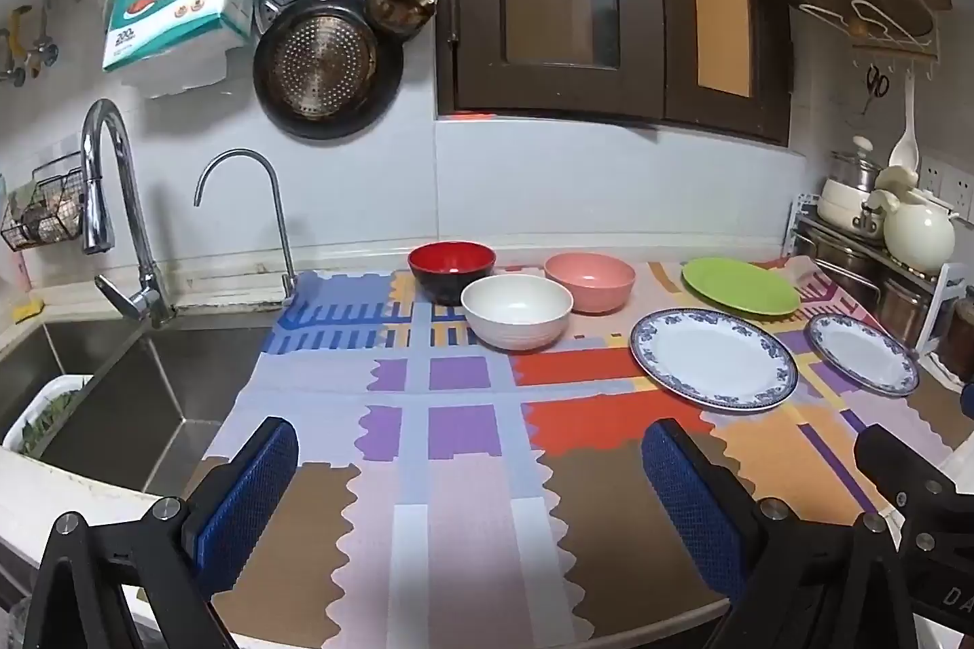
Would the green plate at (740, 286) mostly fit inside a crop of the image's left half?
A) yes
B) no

B

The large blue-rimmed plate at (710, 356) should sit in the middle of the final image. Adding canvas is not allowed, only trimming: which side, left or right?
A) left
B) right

A

